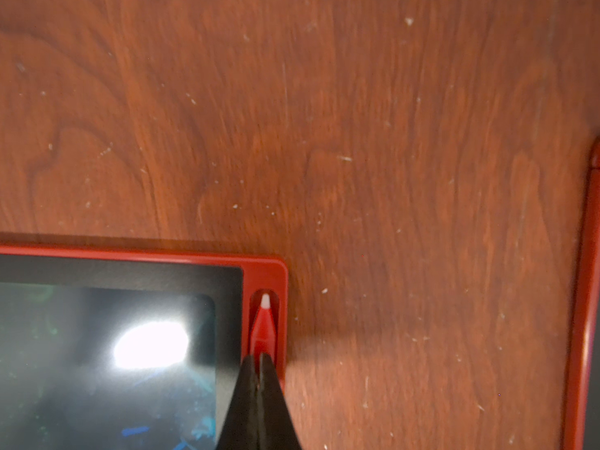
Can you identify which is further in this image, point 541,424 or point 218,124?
point 541,424

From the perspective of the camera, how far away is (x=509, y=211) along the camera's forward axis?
0.333ft

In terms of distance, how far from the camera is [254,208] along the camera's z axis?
8.8 cm

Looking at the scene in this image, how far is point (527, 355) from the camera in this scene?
116mm

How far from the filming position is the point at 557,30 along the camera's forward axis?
91mm

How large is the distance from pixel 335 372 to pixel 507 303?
0.212 ft

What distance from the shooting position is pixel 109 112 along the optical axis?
0.243ft

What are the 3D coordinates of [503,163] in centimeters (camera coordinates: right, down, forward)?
(6.3, -1.9, 9.7)

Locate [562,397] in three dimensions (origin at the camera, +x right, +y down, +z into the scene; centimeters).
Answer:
(9.7, 6.1, 12.2)

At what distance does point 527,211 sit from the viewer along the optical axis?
10.2cm

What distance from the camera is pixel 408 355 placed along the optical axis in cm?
10.9

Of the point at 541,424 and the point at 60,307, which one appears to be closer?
the point at 60,307

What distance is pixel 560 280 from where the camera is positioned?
110mm

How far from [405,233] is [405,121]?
0.033 m

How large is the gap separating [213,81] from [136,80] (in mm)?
23

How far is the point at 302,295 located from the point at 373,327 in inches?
1.10

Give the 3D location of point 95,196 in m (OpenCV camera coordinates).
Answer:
(-0.066, -0.008, 0.079)

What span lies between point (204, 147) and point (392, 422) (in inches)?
4.65

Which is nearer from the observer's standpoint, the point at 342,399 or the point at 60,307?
the point at 60,307

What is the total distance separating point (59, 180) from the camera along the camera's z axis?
0.076 meters

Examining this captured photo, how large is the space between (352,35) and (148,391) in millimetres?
130
